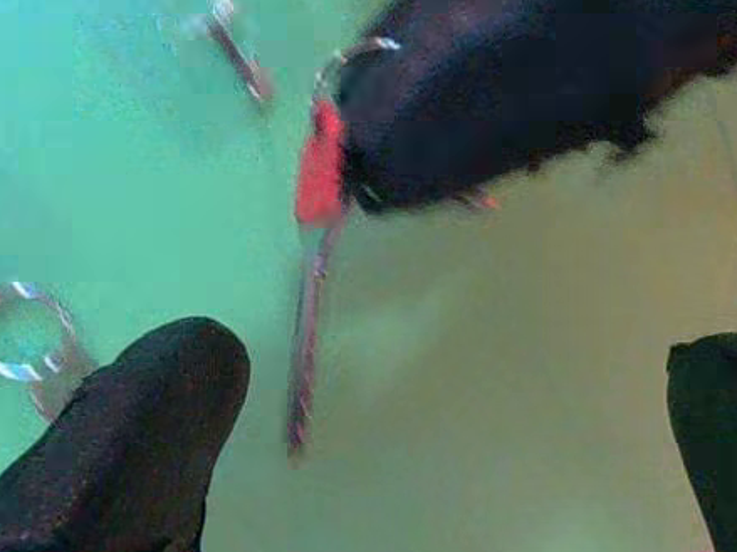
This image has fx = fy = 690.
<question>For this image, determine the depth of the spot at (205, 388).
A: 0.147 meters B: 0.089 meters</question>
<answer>B: 0.089 meters</answer>
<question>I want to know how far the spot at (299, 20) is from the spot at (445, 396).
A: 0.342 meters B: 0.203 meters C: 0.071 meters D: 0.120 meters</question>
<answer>D: 0.120 meters</answer>
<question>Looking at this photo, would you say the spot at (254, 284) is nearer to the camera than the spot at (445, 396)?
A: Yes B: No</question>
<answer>A: Yes</answer>
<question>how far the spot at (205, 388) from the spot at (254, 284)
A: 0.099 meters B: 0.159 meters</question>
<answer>A: 0.099 meters</answer>
